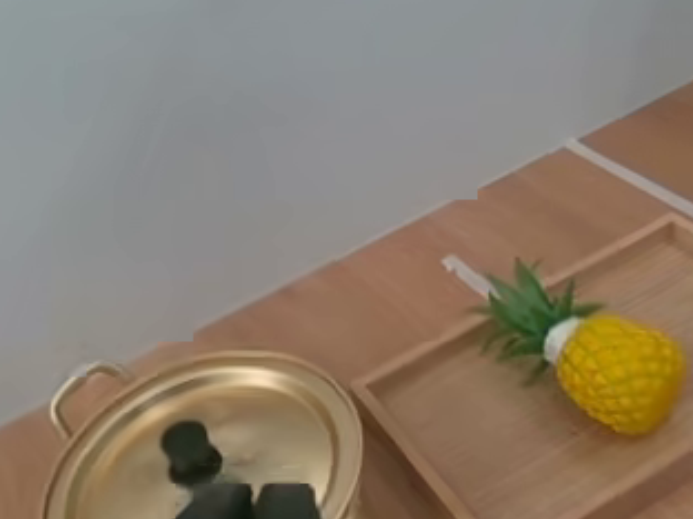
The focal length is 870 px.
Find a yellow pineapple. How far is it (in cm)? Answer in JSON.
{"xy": [618, 367], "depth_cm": 44.6}
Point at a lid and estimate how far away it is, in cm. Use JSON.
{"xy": [254, 418], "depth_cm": 46.0}
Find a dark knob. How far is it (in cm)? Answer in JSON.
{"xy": [194, 460], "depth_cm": 41.5}
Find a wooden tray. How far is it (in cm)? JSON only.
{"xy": [525, 471], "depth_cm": 47.3}
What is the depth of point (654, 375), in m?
0.440
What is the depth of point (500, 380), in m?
0.528
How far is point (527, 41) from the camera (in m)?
0.654
